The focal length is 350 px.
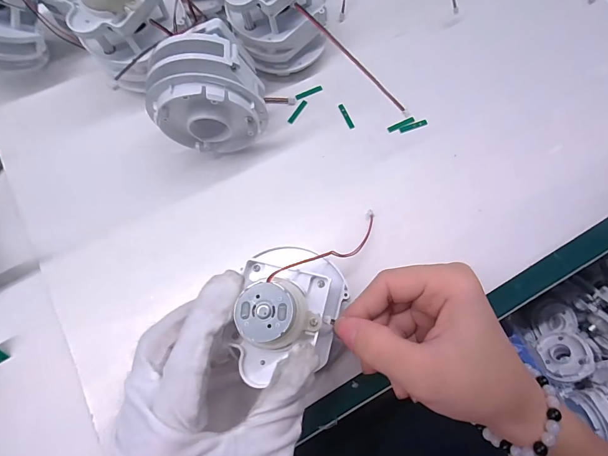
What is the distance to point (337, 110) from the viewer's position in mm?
262

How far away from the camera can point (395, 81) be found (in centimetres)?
26.4

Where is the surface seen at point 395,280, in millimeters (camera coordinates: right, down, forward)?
(47, 26, 167)

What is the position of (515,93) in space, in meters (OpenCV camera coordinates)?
(0.157, -0.099, 0.239)

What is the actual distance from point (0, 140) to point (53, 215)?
0.253 feet

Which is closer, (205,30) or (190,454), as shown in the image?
(190,454)

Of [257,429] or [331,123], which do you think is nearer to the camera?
[257,429]

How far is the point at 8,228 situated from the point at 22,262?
2.7 centimetres

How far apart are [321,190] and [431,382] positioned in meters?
0.15

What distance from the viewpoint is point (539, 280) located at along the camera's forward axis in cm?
21.3

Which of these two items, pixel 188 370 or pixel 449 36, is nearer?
pixel 188 370

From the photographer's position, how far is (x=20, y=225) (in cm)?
25.7

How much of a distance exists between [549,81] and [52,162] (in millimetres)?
367

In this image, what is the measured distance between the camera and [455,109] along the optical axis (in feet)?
0.81

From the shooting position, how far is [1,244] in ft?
0.84

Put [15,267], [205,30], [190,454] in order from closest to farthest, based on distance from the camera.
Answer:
[190,454] → [205,30] → [15,267]

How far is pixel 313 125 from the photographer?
262 mm

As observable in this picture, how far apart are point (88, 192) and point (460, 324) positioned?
258 mm

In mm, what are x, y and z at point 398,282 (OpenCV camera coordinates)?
(48, 27, 167)

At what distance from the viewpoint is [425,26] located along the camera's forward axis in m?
0.27

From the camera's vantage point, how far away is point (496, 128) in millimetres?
239

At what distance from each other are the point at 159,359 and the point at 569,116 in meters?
0.30

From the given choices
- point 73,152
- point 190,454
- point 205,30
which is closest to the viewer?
point 190,454
